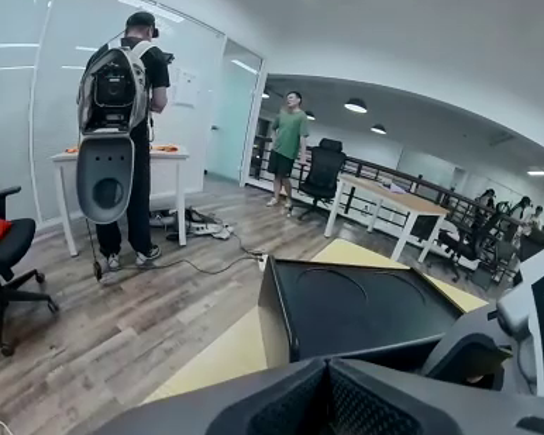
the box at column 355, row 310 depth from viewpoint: 18 cm
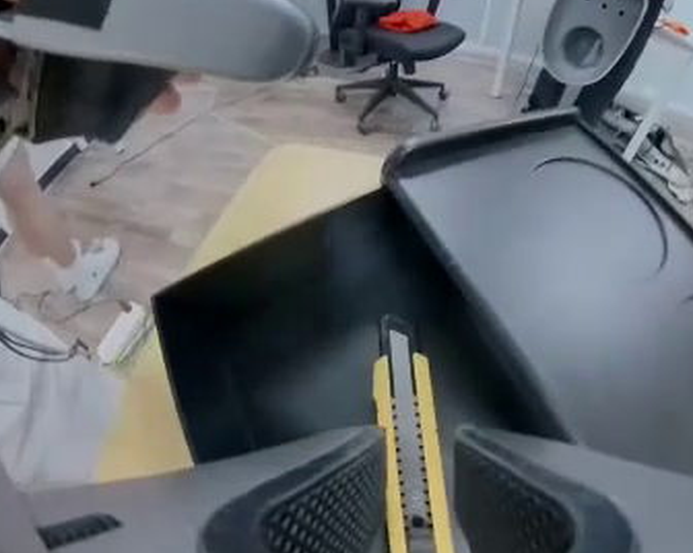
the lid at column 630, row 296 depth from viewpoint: 9 cm
